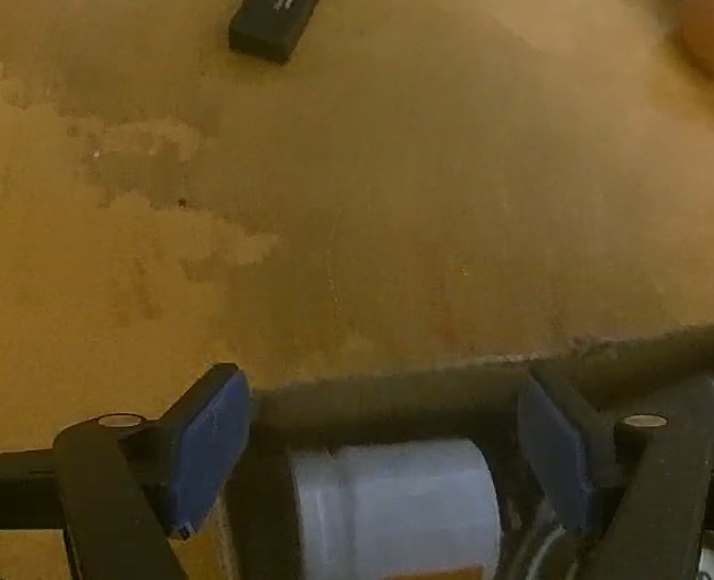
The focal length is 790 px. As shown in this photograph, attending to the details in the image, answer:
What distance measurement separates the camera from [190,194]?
0.34 meters

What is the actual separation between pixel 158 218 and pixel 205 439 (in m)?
0.23

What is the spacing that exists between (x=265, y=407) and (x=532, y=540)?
0.11 m

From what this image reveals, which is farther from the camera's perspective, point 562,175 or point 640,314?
point 562,175

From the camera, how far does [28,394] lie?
0.28m

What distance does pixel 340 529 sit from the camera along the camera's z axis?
0.23 metres

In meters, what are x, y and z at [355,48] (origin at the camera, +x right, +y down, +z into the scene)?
(-0.001, -0.122, 0.389)

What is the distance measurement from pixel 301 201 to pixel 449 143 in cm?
8.0

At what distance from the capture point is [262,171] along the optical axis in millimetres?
346

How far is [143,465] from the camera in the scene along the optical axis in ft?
0.33

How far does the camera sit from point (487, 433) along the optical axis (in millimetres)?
271

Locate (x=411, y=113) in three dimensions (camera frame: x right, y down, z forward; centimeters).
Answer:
(2.6, -8.5, 37.5)

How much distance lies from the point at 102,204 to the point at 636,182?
256 millimetres

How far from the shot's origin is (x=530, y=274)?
343 mm

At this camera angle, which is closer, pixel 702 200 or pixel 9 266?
pixel 9 266

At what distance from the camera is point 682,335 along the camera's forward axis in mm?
255

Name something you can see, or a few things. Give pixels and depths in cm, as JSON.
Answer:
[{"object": "round wooden table", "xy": [414, 175], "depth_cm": 35.8}]

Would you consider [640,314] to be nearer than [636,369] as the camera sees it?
No
